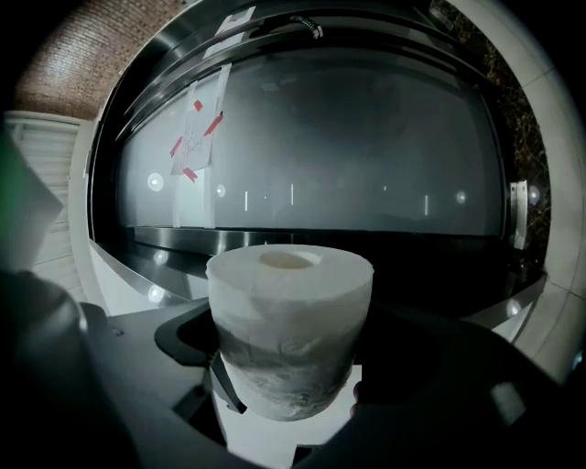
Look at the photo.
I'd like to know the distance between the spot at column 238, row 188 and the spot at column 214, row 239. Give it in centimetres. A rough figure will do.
19
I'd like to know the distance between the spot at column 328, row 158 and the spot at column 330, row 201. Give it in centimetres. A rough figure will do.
12
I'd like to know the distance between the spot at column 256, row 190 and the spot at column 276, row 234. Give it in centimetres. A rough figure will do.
14
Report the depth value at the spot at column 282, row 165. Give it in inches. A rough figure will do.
14
